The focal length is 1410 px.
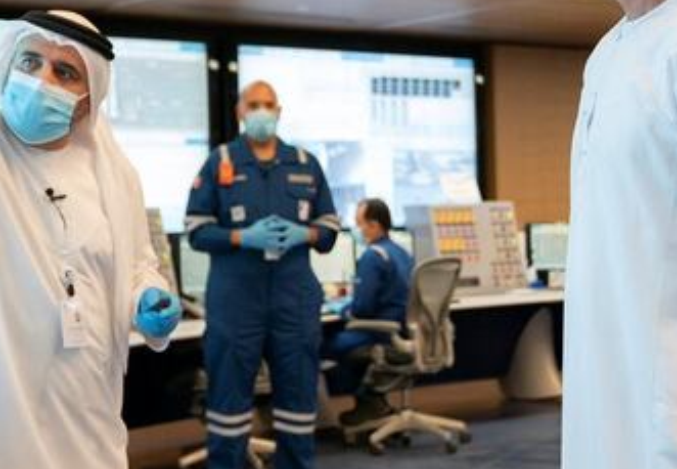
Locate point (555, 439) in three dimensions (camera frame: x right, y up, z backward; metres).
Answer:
(1.09, -1.04, -7.36)

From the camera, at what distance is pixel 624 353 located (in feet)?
7.55

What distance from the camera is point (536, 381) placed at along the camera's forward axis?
8792 mm

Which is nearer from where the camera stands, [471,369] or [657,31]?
[657,31]

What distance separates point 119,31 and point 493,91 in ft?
9.00

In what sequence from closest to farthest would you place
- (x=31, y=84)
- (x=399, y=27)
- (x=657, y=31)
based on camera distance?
(x=657, y=31) < (x=31, y=84) < (x=399, y=27)

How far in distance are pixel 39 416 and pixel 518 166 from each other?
6.69 metres

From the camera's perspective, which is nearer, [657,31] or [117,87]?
[657,31]

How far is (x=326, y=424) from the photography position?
302 inches

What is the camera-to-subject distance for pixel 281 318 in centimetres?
539

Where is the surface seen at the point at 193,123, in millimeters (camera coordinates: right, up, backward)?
(-786, 598, -7568)

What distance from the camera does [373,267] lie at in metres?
6.99

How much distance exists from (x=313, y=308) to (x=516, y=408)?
10.7ft

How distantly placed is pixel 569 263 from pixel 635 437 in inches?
13.4

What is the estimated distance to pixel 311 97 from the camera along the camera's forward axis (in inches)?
317

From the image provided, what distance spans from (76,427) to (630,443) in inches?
41.4

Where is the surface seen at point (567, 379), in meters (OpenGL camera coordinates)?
(0.38, -0.24, -2.43)

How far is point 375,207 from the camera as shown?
7124mm

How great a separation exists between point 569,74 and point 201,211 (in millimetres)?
4428

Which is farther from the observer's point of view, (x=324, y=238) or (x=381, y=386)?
(x=381, y=386)

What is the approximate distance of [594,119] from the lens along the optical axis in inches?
94.5

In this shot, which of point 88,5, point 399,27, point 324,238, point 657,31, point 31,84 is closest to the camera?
point 657,31

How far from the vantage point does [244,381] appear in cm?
540
